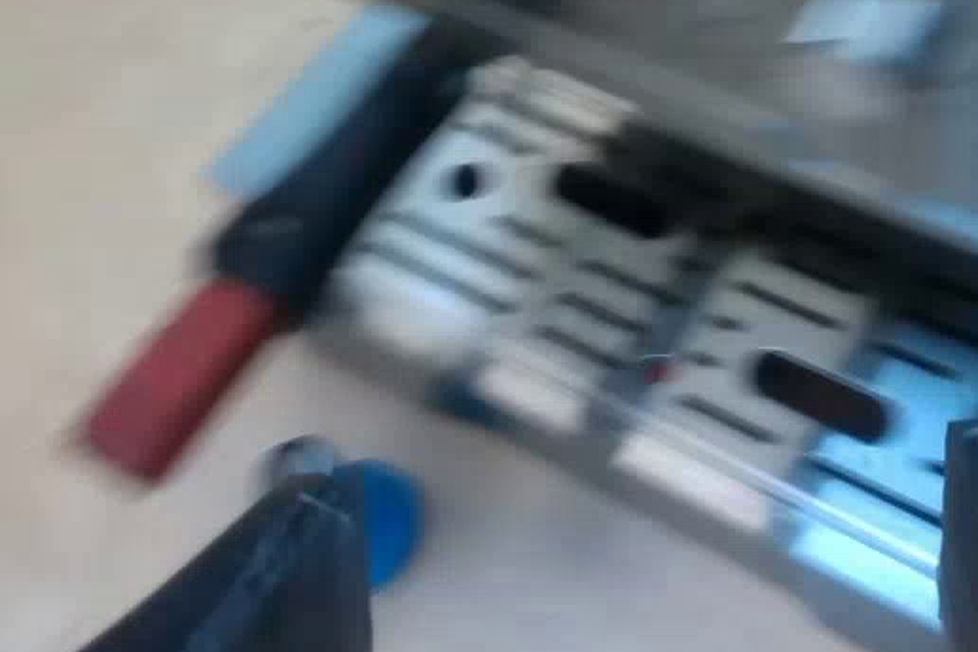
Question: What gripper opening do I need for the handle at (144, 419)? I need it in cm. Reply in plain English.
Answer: Probably around 2.2 centimetres.

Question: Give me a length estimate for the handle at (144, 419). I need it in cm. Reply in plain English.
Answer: 4.8 centimetres.

